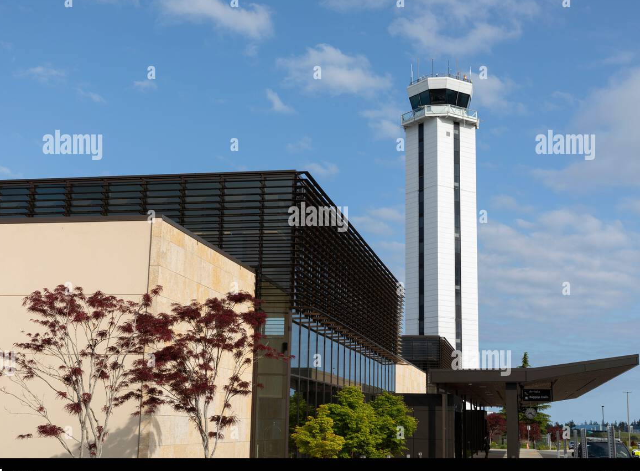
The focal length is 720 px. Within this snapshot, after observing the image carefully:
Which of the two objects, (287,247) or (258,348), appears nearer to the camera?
(258,348)

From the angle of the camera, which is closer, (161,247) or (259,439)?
(161,247)

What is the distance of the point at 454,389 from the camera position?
137 ft

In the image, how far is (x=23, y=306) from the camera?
2043 centimetres

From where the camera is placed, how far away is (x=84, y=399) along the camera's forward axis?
17.6 metres

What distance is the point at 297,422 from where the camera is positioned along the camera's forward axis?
1084 inches

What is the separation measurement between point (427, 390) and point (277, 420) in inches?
1805

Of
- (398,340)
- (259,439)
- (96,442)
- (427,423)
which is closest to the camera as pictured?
(96,442)

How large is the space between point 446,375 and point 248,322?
1192 centimetres

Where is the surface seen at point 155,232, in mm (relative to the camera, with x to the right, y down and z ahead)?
(-4697, -79, 20474)

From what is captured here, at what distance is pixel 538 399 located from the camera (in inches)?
1287

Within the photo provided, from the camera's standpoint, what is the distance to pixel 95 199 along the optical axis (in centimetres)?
2912

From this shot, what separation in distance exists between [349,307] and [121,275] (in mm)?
17920

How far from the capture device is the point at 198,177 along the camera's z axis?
28.1m

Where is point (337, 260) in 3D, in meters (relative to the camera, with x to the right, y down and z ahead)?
(0.84, 1.18, 34.05)

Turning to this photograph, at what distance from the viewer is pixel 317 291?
2979cm

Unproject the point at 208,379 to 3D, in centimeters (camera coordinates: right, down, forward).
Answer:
(-298, 385, 1916)

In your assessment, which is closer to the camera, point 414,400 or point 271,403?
point 271,403

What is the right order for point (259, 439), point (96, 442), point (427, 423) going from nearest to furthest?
point (96, 442) → point (259, 439) → point (427, 423)

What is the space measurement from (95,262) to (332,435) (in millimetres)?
10957

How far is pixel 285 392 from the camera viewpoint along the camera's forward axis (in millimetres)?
26640

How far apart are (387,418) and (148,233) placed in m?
16.5

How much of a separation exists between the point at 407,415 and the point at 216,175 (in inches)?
647
